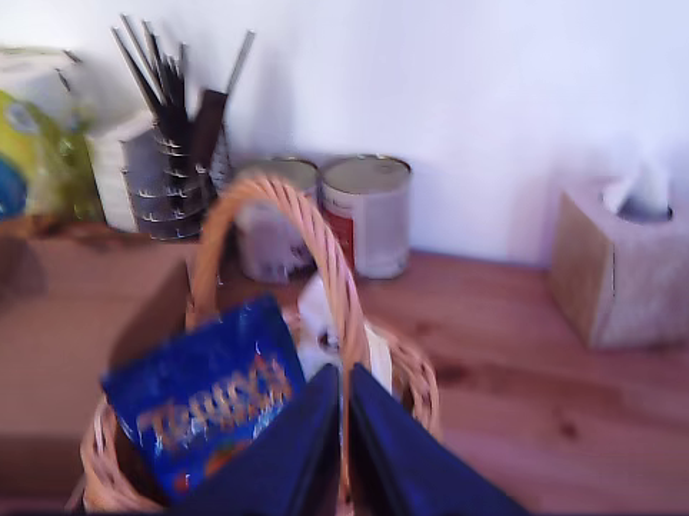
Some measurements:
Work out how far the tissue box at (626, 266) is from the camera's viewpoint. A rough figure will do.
Depth: 56 centimeters.
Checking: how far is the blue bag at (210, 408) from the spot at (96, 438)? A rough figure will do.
I'd say 7 centimeters.
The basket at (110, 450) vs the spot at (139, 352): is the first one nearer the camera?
yes
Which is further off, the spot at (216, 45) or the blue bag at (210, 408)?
Farther: the spot at (216, 45)
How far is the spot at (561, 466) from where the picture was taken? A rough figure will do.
Maybe 49 centimeters.
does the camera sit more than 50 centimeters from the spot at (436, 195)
yes
